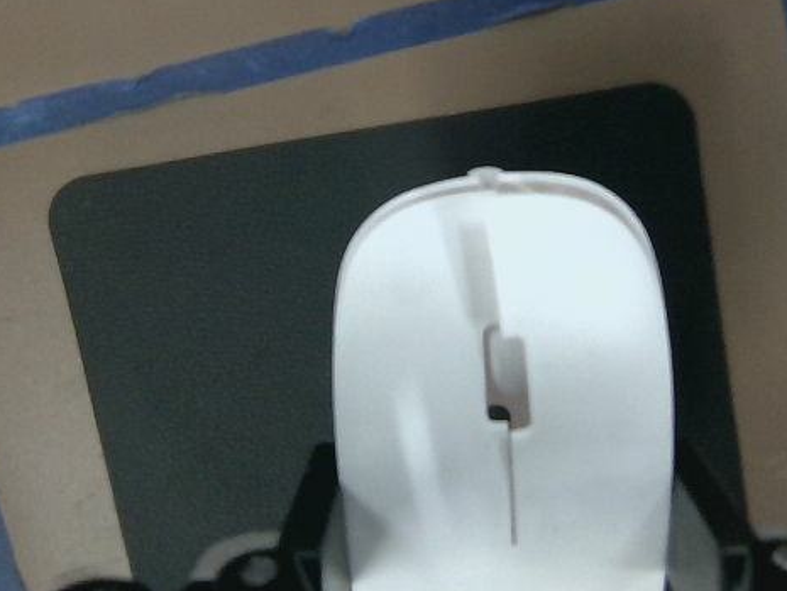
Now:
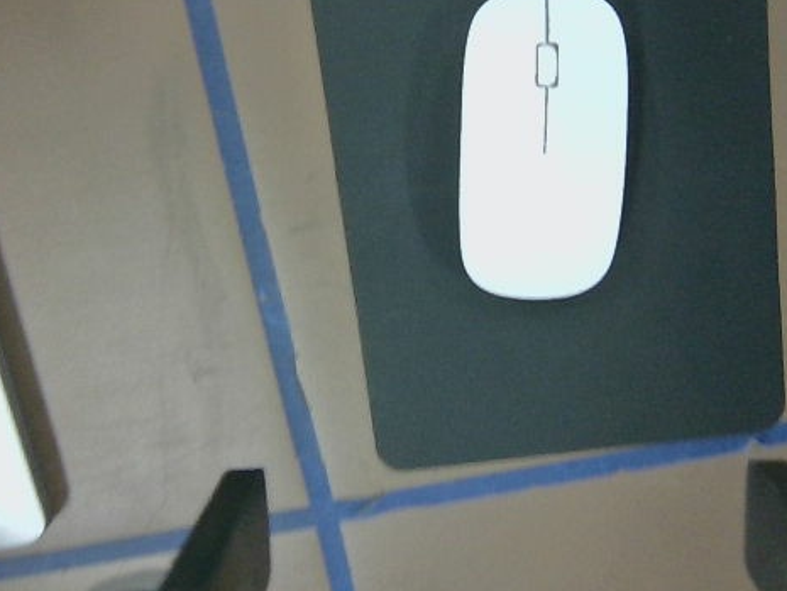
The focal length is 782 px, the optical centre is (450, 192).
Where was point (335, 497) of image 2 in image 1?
out of view
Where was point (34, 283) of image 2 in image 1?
out of view
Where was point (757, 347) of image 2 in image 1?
out of view
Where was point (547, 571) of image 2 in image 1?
out of view
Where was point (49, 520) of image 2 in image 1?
out of view
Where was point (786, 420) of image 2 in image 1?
out of view
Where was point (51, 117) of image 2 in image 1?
out of view
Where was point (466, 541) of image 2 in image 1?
out of view
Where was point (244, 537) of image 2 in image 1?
on the gripper
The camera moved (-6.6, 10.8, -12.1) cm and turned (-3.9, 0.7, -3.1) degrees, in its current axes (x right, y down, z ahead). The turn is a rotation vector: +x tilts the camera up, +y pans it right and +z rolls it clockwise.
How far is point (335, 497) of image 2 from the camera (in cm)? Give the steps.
In image 1: out of view, so can't triangulate
Estimated depth ≈ 36.8 cm
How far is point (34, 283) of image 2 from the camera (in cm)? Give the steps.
In image 1: out of view, so can't triangulate
Estimated depth ≈ 34.3 cm
